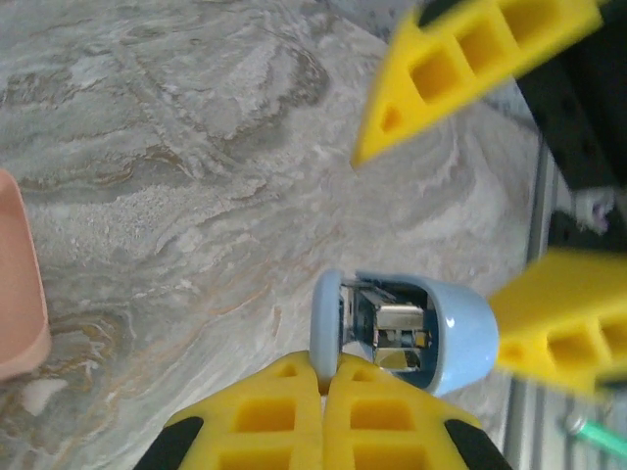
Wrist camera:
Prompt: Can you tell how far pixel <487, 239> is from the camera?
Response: approximately 413 mm

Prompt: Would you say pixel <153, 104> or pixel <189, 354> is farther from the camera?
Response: pixel <153, 104>

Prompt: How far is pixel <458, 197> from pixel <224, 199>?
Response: approximately 262 mm

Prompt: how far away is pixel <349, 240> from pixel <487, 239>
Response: approximately 166 mm

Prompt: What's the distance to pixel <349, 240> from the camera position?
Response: approximately 352 mm

